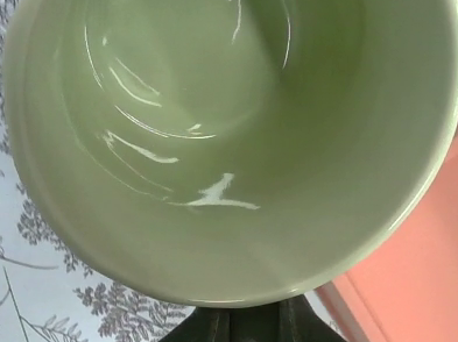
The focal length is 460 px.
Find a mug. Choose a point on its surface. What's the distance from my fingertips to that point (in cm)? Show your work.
Where the fingertips would meet: at (257, 286), depth: about 14.9 cm
Mug: at (238, 106), depth: about 15.5 cm
Ahead = object depth - fingertip depth = 15.5 - 14.9 = 0.6 cm
Right of the fingertips: about -0.6 cm
Down from the fingertips: about -6.0 cm
Distance = sqrt(ahead^2 + right^2 + down^2) = sqrt(0.6^2 + (-0.6)^2 + (-6.0)^2) = 6.1 cm
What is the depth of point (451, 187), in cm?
22.4
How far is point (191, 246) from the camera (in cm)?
11.1
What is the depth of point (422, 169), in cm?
10.0
